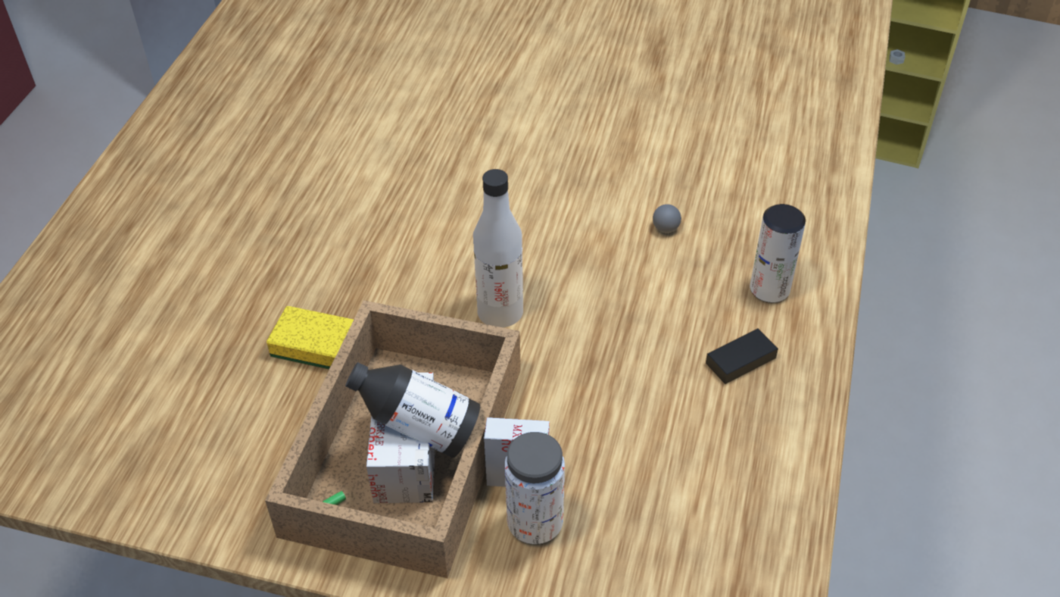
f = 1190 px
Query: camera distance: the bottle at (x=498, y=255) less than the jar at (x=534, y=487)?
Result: No
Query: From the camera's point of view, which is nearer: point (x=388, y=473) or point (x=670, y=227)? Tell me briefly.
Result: Point (x=388, y=473), by the look of it.
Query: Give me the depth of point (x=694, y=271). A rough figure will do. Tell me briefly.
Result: 1.6 m or so.
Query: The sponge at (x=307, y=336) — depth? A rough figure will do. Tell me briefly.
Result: The camera is 1.5 m from the sponge at (x=307, y=336).
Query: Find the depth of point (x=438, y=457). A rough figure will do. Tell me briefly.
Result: Its depth is about 1.4 m.
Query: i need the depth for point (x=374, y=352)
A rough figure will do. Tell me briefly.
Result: Its depth is about 1.5 m.
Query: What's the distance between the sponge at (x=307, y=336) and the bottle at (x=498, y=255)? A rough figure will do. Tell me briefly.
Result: That's roughly 0.3 m.
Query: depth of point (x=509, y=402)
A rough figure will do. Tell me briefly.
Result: 1.4 m or so.
